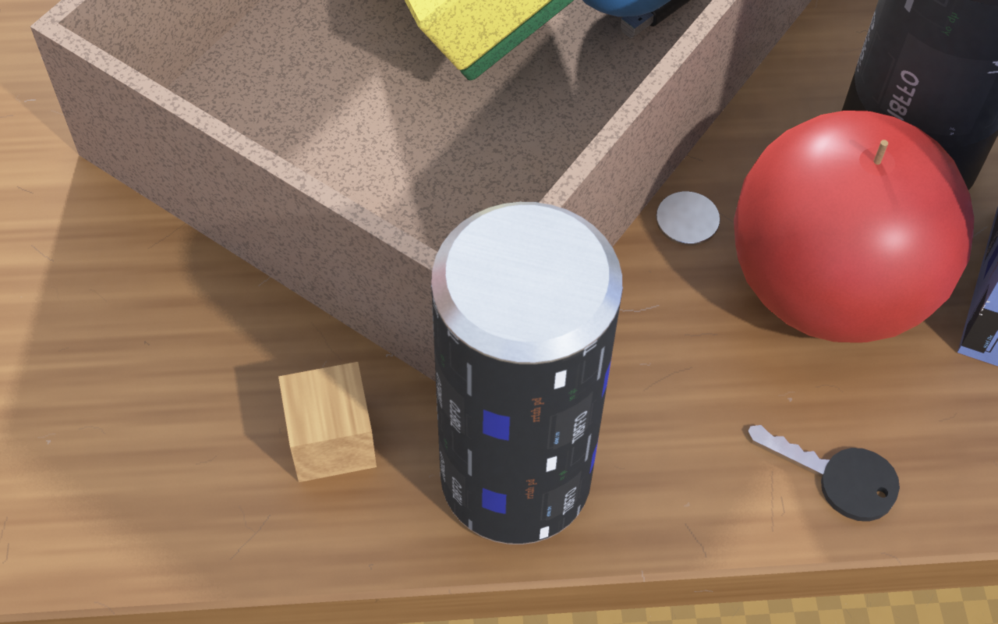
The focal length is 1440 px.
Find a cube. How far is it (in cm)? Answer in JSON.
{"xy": [327, 421], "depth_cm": 48.9}
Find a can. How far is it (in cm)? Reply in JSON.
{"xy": [522, 366], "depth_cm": 38.7}
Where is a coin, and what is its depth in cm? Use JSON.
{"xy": [688, 218], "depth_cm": 56.7}
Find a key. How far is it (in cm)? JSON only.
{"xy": [841, 476], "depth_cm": 50.8}
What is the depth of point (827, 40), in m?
0.62
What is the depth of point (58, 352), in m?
0.53
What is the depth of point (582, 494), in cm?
48.6
